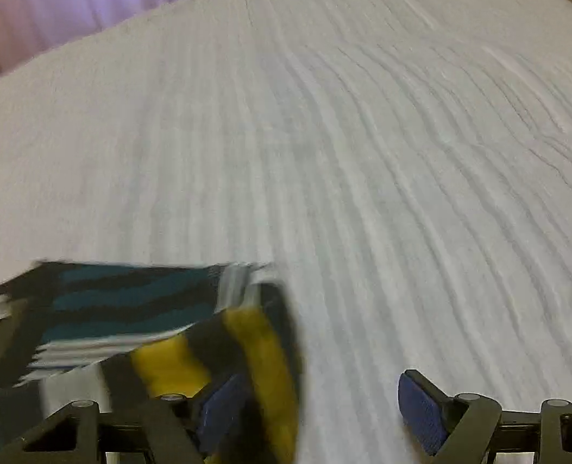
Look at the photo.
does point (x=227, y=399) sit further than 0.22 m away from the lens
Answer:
No
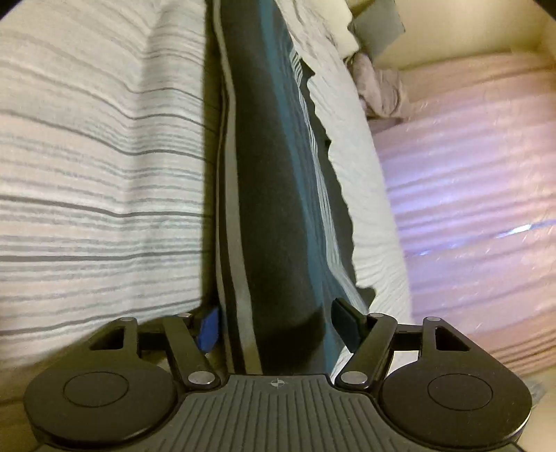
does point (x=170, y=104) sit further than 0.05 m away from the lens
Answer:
Yes
